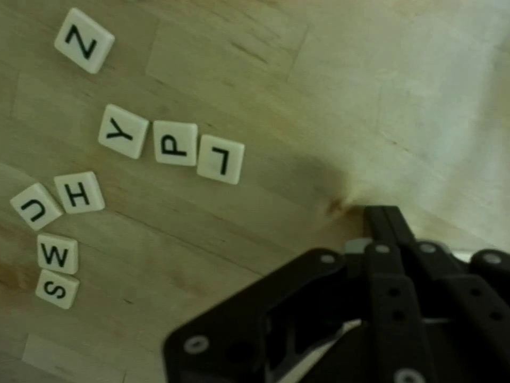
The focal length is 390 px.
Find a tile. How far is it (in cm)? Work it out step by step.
Pixel: (83, 43)
Edges: (70, 58), (97, 23)
Apparent span = √((97 − 70)² + (58 − 23)²) = 44 px
Real span ≈ 1.9 cm
Depth = focal length × real span / apparent span = 390 × 1.9 / 44 = 16.8 cm
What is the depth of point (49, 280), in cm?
20.1
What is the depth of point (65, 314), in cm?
21.3
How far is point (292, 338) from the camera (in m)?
0.11
